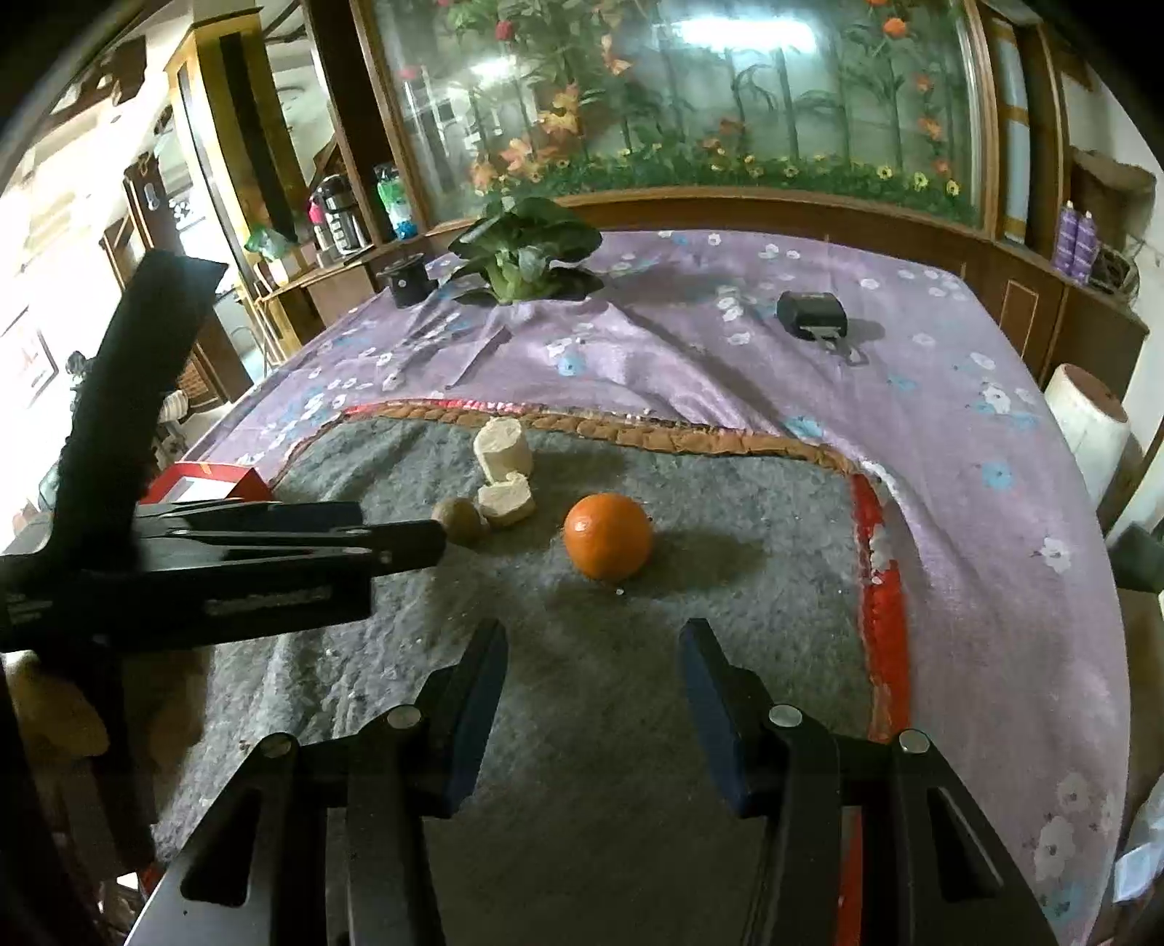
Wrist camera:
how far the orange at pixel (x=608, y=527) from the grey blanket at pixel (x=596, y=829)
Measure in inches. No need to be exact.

I get 4 inches.

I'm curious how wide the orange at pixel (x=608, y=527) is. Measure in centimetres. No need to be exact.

I'd estimate 3 centimetres.

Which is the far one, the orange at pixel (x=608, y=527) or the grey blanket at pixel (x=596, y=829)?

Farther: the orange

